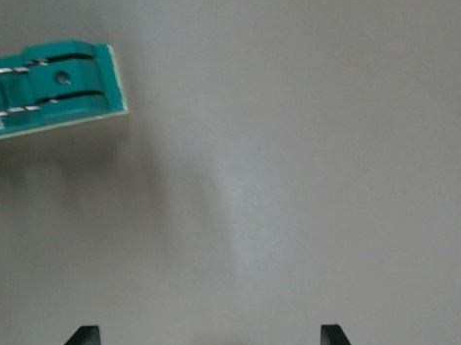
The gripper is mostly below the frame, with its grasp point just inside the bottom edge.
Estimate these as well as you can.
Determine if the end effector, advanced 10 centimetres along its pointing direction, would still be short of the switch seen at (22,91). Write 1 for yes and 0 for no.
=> 0
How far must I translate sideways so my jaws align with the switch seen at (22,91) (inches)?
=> left 4.7
